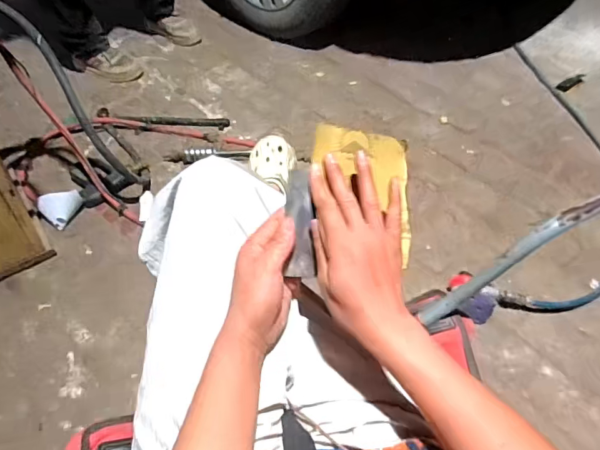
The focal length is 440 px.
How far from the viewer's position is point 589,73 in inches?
62.26

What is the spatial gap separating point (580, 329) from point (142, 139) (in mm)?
1305

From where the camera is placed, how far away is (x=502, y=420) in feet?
1.169

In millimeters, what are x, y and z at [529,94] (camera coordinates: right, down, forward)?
(774, -442, 1475)

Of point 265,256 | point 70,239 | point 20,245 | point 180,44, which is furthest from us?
point 180,44

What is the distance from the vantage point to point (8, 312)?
103.4cm

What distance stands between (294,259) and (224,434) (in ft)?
0.544

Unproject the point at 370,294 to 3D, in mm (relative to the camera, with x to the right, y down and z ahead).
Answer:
(63, 62, 391)

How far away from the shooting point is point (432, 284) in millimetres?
1033

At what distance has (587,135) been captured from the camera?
134.7cm

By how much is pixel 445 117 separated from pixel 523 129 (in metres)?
0.240

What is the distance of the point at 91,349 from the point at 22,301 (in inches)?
8.95

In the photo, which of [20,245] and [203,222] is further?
[20,245]

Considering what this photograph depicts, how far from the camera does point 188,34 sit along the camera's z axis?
5.545ft

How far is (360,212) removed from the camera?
1.350 ft

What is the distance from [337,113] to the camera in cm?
144.6

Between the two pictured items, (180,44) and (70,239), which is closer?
(70,239)

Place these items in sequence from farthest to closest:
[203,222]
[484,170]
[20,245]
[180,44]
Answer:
[180,44], [484,170], [20,245], [203,222]

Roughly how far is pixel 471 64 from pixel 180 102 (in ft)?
3.378

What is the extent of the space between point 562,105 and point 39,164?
1678 mm

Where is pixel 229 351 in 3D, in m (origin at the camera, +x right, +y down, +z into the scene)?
(-0.062, 0.110, 0.381)

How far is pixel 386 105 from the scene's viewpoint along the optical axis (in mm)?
1426
